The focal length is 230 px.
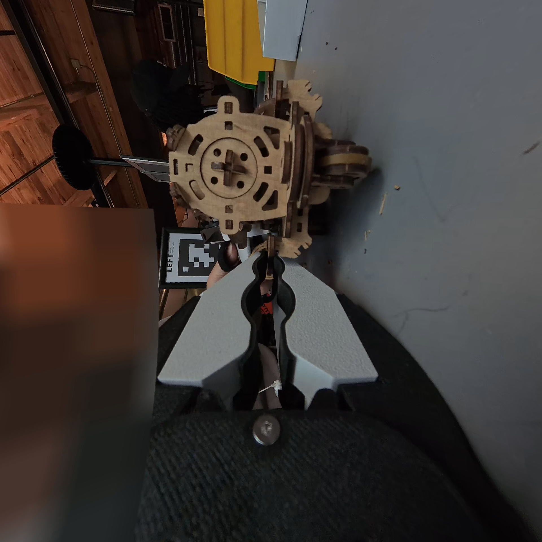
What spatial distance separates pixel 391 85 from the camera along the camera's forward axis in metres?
0.083

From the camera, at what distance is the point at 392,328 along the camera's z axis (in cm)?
8.2

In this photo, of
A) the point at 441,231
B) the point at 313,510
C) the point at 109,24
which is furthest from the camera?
the point at 109,24

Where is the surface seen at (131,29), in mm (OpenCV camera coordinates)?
(-2321, -4003, 3774)

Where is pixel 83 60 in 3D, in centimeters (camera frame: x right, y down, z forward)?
(-303.7, -340.2, 367.6)

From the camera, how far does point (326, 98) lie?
0.146 meters

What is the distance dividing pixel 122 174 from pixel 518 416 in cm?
633.7

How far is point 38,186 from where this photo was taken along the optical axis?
3097 millimetres

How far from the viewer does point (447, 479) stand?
0.142 feet

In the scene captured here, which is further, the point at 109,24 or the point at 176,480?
the point at 109,24

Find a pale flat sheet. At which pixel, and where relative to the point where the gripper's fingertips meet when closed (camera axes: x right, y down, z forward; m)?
(281, 26), offset (0.011, -0.203, 0.048)

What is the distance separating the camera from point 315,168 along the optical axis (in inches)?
3.65

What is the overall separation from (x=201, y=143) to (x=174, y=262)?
0.830 meters

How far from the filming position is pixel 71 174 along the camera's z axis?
4.976ft

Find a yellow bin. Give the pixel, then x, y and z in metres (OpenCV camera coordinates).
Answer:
[234,38], at (-0.053, -0.338, 0.330)

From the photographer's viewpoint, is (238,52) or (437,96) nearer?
(437,96)

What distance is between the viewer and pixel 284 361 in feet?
0.250

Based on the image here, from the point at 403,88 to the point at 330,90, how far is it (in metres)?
0.080

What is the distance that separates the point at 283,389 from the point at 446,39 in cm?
25.2
